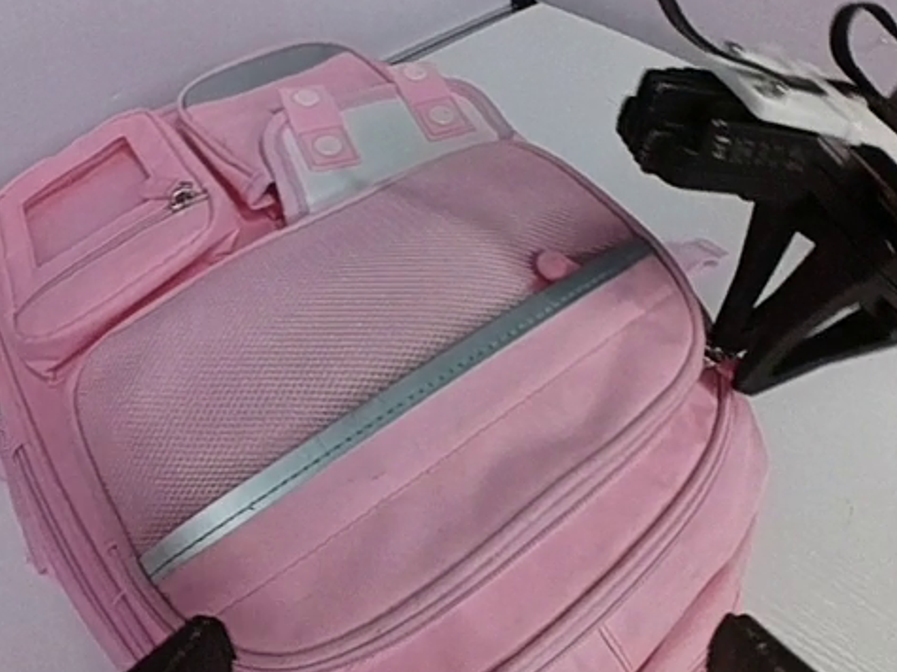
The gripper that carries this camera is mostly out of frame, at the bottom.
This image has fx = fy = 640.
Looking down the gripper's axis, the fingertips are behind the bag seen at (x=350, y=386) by 11.3 cm.
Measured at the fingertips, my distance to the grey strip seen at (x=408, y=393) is 11.5 cm.
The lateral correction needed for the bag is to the left.
